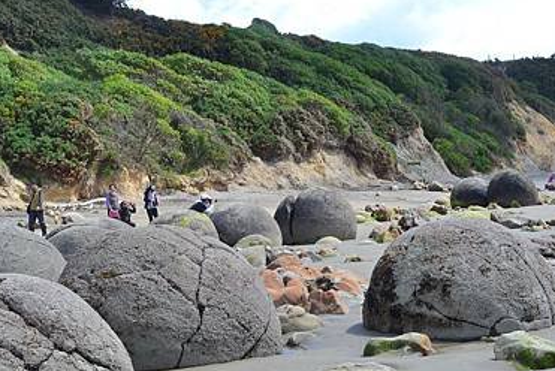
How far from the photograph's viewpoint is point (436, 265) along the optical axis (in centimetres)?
775

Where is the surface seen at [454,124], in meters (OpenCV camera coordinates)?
(12.50, -4.29, 63.40)

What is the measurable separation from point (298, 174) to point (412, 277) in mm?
30973

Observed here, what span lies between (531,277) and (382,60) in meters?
60.9

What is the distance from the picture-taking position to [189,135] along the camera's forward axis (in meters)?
34.0

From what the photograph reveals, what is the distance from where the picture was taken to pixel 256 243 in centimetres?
1570

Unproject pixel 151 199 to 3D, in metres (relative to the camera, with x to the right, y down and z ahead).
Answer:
(-2.97, 0.34, 21.12)

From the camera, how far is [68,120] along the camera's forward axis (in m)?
28.6

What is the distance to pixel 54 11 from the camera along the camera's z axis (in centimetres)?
5317

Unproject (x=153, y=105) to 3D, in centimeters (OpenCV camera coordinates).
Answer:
(-474, -305, 3409)

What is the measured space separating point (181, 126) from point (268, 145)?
17.8 feet

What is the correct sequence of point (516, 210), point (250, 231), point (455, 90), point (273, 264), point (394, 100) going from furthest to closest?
point (455, 90), point (394, 100), point (516, 210), point (250, 231), point (273, 264)

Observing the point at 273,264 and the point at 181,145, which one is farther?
the point at 181,145

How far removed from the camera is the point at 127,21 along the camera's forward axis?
5802 cm

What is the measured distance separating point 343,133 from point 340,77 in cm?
1404

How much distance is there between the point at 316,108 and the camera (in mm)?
43590

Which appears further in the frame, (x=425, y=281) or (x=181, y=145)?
(x=181, y=145)

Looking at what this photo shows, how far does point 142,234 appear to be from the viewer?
732 cm

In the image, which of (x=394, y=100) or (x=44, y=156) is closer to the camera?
(x=44, y=156)

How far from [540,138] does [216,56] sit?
29.9 metres

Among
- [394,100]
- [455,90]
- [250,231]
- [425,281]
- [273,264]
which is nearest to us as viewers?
[425,281]

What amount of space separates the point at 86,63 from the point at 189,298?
37.9 metres

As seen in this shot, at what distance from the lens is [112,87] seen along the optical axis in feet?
114
